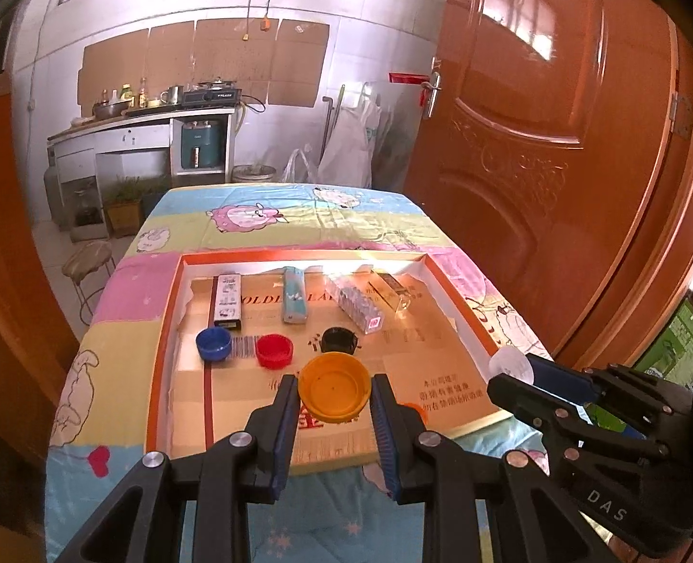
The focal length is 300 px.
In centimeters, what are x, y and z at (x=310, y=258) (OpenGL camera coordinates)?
(-4.1, 2.7, -33.4)

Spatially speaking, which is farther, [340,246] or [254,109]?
[254,109]

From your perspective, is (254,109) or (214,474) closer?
(214,474)

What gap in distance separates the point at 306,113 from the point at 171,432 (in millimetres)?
2074

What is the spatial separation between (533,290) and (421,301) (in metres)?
0.438

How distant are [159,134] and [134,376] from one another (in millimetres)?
1559

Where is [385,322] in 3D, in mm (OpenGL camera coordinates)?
(40, -42, -296)

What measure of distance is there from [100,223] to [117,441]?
194.2 centimetres

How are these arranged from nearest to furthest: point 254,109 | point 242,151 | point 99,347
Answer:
point 99,347, point 254,109, point 242,151

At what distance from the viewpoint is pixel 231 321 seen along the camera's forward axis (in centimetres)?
24.5

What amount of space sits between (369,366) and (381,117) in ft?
5.030

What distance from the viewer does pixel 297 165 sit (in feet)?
4.103

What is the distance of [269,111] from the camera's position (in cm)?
169.5

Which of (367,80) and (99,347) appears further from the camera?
(367,80)

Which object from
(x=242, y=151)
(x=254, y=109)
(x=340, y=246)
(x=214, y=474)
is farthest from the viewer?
(x=242, y=151)

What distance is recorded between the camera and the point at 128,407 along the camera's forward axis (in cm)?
16.6

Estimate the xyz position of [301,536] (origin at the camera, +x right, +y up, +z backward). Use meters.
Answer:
(-0.027, -0.157, -0.130)

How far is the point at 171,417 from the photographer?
0.170 metres

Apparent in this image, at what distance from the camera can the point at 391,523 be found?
0.145 metres

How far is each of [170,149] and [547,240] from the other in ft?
5.580

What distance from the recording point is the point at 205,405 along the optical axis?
0.186 metres

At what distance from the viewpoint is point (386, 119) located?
4.892 feet

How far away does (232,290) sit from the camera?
0.278 metres
